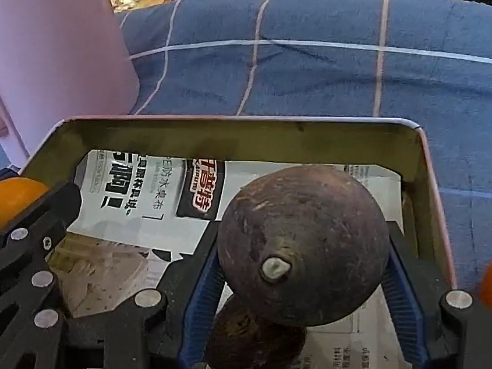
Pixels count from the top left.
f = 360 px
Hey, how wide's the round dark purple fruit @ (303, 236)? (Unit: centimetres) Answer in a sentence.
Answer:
The width of the round dark purple fruit @ (303, 236) is 4.5 centimetres.
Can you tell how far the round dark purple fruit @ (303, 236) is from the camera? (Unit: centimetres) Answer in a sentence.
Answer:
Measured from the camera, the round dark purple fruit @ (303, 236) is 8.2 centimetres away.
